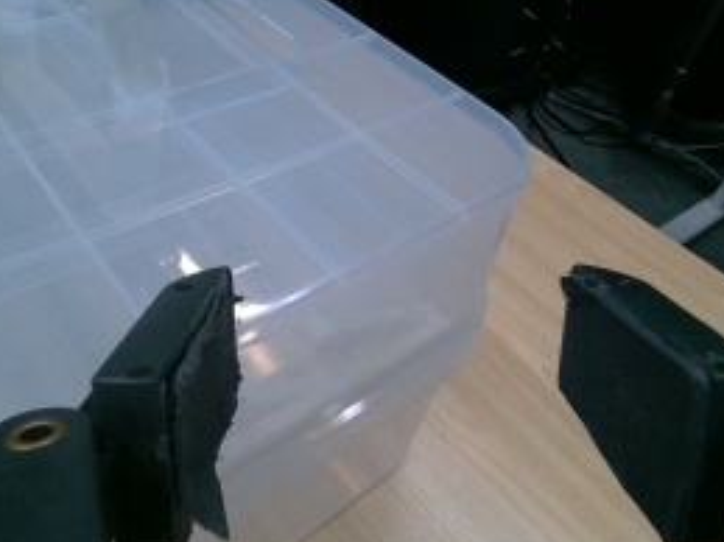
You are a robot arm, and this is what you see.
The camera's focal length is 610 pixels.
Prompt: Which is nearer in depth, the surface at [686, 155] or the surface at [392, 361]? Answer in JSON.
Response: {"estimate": "surface at [392, 361]"}

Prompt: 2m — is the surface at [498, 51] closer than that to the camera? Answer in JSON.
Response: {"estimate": true}

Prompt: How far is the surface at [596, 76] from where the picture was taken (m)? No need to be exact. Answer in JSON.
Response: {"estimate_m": 2.0}

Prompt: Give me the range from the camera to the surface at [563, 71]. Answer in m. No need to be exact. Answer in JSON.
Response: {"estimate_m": 1.9}

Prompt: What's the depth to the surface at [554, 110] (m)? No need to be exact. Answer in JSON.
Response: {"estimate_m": 1.9}

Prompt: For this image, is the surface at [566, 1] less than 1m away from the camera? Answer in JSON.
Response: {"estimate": false}

